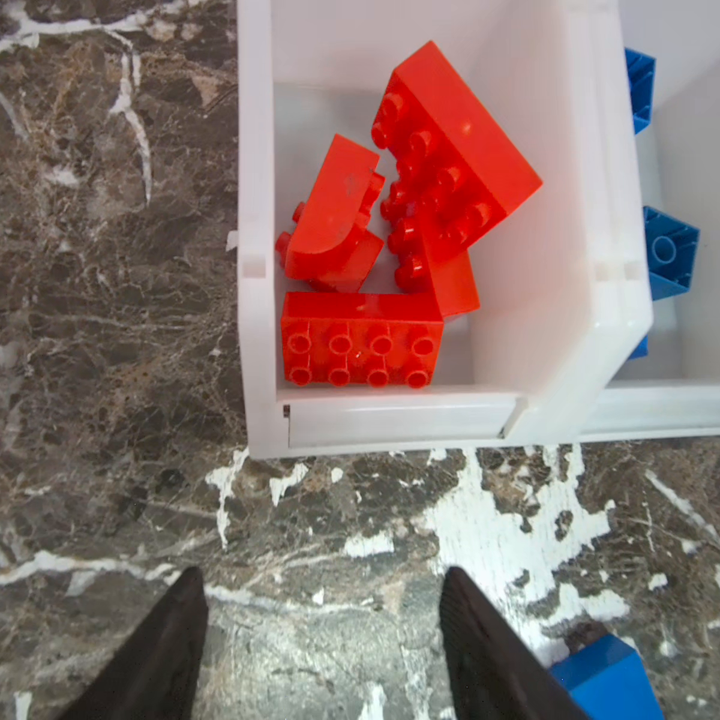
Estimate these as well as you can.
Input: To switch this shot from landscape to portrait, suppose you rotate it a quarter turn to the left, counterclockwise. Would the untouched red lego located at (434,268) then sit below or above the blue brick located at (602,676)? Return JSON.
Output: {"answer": "below"}
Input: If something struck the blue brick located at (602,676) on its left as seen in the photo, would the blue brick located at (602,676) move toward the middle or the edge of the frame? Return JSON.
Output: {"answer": "the edge"}
